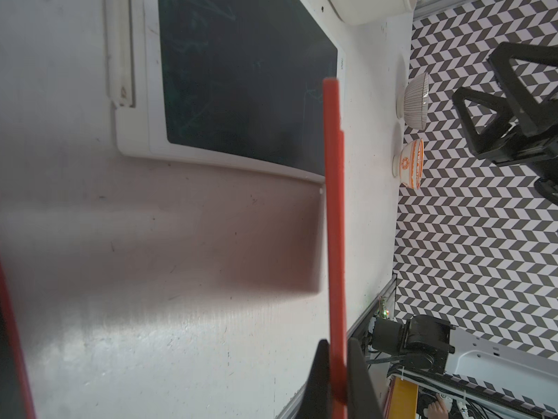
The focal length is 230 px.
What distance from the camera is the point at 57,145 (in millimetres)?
92

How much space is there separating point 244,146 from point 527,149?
282mm

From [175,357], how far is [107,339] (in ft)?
0.151

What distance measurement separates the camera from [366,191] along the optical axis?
1.495 feet

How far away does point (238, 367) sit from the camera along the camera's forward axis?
0.194 metres

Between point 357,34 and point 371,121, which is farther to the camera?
point 371,121

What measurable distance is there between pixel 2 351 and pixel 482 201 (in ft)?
2.791

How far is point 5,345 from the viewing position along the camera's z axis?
0.275ft

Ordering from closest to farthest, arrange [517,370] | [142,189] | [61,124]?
[61,124], [142,189], [517,370]

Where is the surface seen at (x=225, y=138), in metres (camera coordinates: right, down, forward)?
(-0.033, -0.040, 0.143)

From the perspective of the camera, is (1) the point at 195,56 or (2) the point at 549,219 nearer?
(1) the point at 195,56

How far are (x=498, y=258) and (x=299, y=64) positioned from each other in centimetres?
73.7

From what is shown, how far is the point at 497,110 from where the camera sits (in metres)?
0.234

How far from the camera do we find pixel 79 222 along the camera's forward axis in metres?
0.099

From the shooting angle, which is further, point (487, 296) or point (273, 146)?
point (487, 296)

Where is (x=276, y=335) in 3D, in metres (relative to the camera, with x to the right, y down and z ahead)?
(-0.003, 0.126, 0.249)

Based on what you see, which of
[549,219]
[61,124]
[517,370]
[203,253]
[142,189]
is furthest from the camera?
[549,219]

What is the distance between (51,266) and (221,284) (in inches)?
3.78

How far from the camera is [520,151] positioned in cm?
23.9

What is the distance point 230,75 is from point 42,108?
3.56 inches

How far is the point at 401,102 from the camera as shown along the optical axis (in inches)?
23.98

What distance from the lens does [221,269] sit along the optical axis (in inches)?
6.58

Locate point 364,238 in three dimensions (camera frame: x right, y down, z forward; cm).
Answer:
(17.0, 5.4, 46.7)
